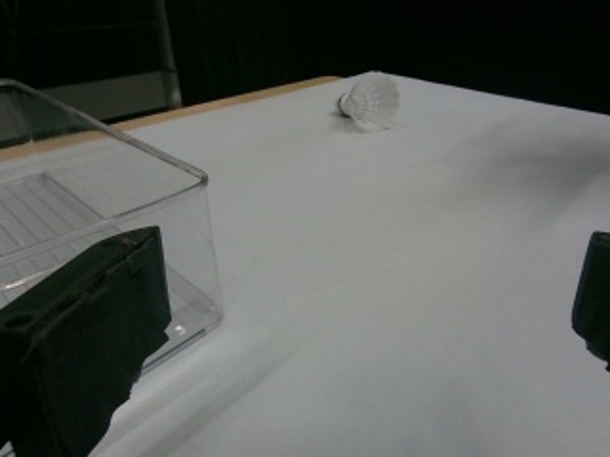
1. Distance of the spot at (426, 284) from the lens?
23.6 centimeters
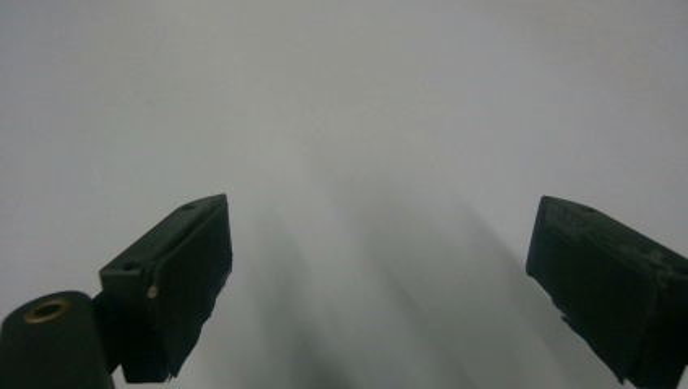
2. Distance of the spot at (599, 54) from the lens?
22.7 centimeters
